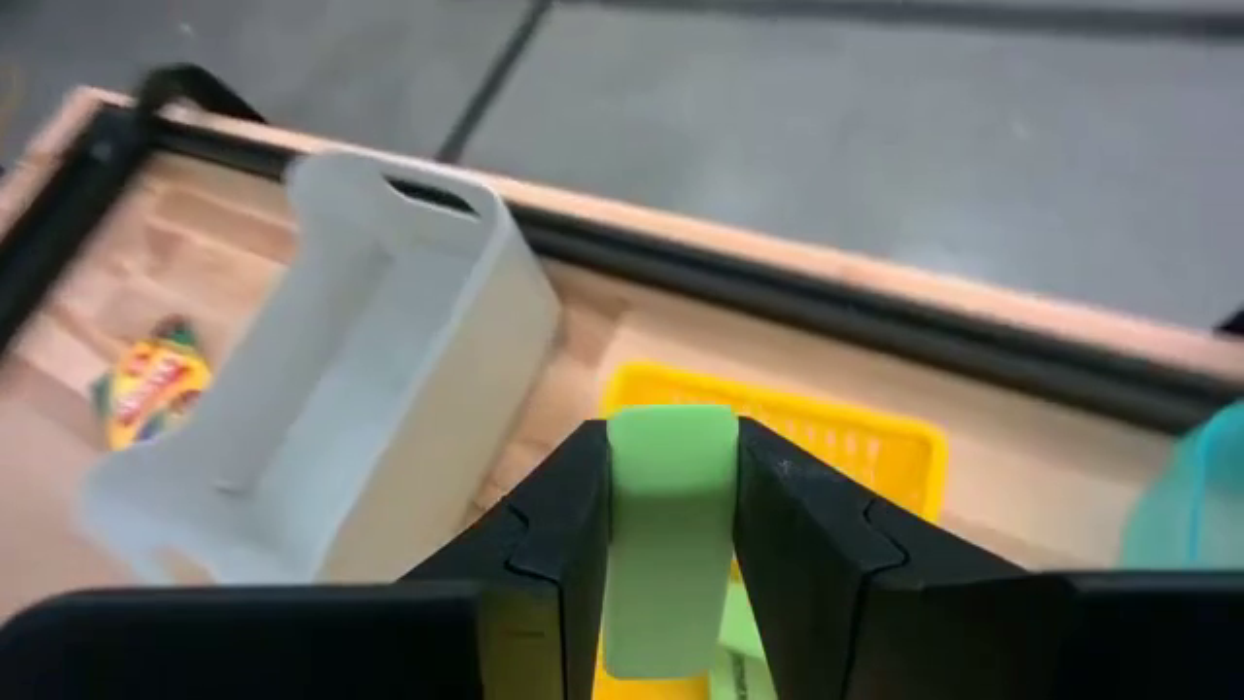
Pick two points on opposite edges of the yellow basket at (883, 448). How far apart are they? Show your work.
Actual size ≈ 10.9 cm
Opposite edges: (619, 371), (942, 476)
Size in the image = √((942 - 619)² + (476 - 371)²) = 340 px
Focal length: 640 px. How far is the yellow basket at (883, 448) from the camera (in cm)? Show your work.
Depth = focal length · actual size / size in the image = 640 · 10.9 / 340 = 20.5 cm
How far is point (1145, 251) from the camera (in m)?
1.043
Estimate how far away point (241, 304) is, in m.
0.399
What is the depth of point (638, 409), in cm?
10.1
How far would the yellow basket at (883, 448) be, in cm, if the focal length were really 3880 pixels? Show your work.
Depth = focal length · actual size / size in the image = 3880 · 10.9 / 340 = 124.4 cm
